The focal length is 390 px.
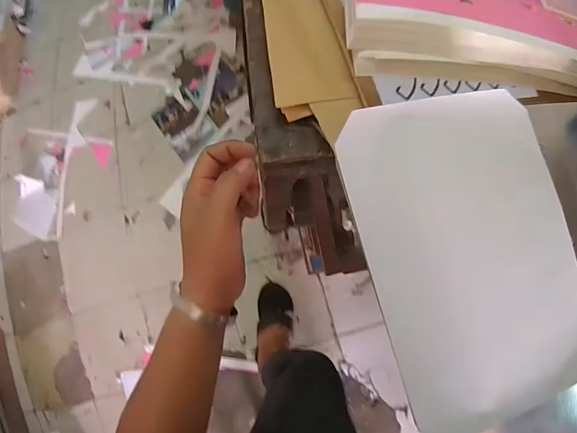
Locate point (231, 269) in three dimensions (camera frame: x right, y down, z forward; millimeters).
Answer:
(-48, 43, 318)

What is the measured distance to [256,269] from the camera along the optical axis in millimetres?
1155

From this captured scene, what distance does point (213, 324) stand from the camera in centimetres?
32.6

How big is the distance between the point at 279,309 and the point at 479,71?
2.799 feet

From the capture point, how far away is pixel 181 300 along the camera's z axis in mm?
327

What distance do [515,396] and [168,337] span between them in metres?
0.34

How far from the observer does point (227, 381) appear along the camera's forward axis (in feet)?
3.54

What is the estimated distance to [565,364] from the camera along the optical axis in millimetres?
312

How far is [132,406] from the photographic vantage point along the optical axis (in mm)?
310

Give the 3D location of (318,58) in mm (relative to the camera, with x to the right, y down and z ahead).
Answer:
(36, -236, 547)

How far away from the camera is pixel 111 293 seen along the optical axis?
3.679ft

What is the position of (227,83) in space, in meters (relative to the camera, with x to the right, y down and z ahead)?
(-0.221, -0.455, 1.268)

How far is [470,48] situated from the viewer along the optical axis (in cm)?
48.1

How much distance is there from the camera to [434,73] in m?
0.51

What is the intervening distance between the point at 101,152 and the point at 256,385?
2.932 feet
